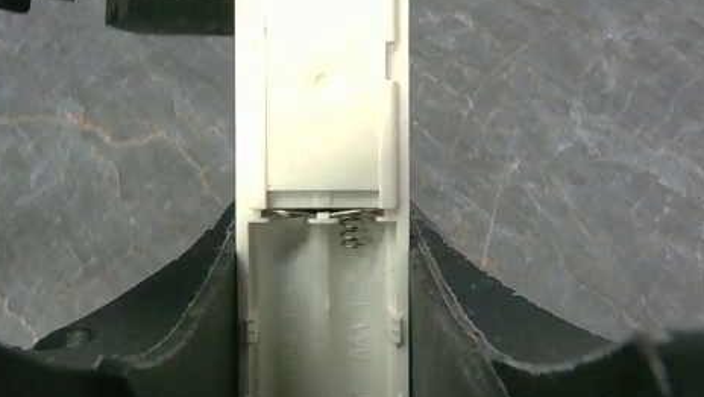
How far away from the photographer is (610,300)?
16.90 inches

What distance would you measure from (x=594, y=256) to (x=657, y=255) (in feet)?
0.136

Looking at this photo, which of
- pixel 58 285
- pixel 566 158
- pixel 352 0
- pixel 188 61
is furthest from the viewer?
pixel 188 61

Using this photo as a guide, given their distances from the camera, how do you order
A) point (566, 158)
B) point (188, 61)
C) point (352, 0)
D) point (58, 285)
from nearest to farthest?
point (352, 0) < point (58, 285) < point (566, 158) < point (188, 61)

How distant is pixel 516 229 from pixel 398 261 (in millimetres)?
345

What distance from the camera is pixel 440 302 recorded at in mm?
90

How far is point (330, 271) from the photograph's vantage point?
0.120 metres

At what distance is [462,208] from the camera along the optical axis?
0.457 metres

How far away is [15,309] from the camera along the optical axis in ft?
1.421

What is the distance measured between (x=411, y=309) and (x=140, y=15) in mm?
143

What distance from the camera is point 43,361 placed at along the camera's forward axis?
42 millimetres

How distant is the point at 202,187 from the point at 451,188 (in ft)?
0.578

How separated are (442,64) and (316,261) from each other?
41.1cm

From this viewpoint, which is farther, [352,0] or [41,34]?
[41,34]

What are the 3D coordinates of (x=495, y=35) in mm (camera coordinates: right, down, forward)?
(114, -130, 517)

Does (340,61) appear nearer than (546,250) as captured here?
Yes

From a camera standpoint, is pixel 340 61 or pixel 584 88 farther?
pixel 584 88

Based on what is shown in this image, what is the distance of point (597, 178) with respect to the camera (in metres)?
0.464

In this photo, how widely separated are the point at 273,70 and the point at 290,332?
47 millimetres

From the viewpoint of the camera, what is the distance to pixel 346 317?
0.399 feet

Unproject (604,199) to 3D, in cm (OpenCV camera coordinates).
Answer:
(17.3, 0.0, 45.8)

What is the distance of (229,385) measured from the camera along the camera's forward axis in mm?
108

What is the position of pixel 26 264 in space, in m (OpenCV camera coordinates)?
(-0.223, 0.045, 0.445)
